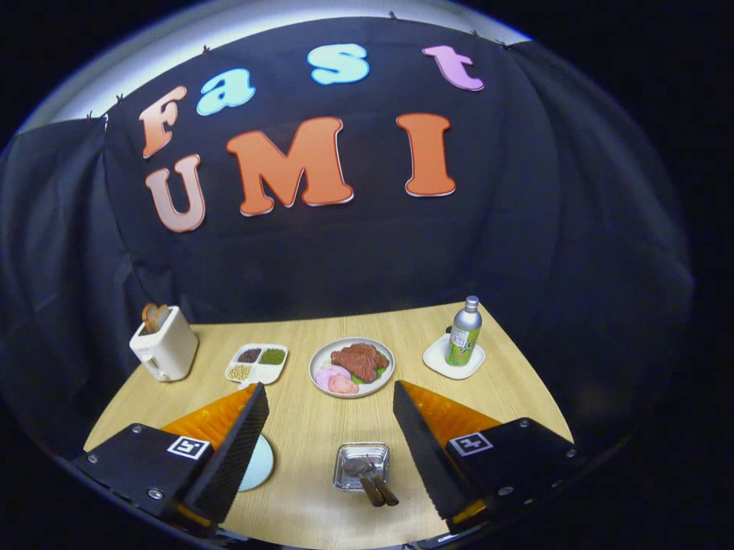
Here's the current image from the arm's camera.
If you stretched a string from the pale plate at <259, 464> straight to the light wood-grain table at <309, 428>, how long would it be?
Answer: Somewhere around 134 mm.
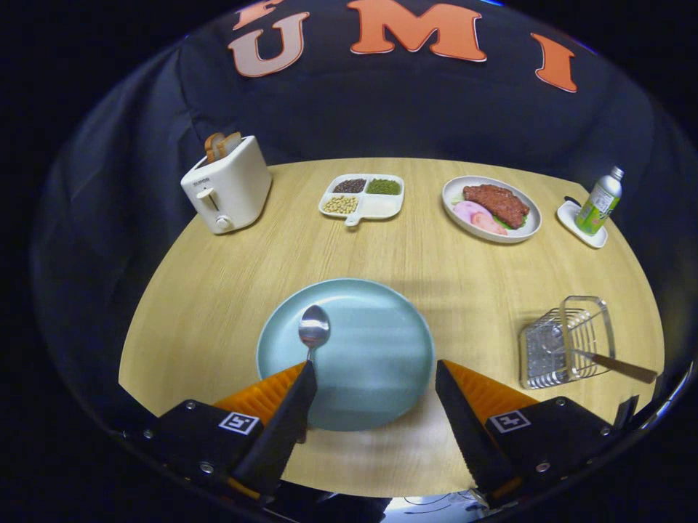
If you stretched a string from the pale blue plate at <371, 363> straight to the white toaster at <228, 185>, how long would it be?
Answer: Somewhere around 395 mm.
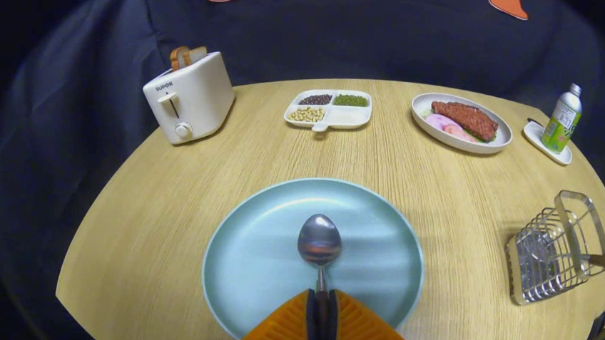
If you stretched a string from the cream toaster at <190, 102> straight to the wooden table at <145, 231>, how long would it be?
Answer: Somewhere around 255 mm.
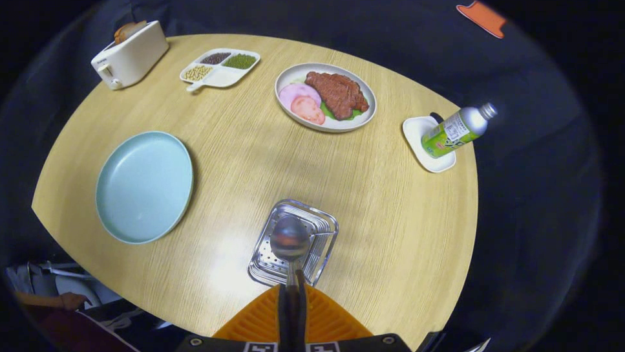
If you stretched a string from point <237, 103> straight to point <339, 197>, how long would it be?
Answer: Somewhere around 269 mm.
